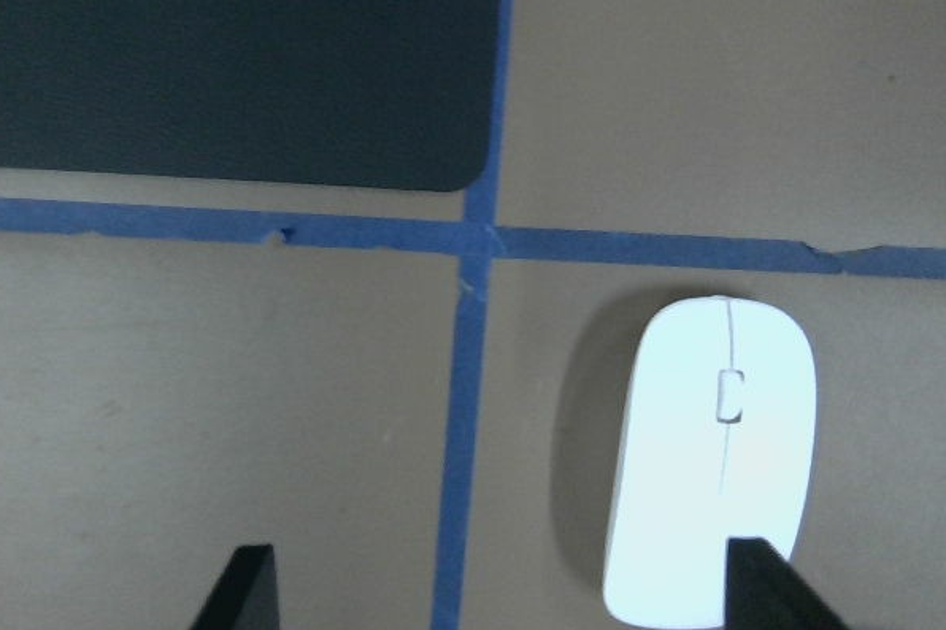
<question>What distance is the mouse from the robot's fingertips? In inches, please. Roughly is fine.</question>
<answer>Close to 4 inches.</answer>
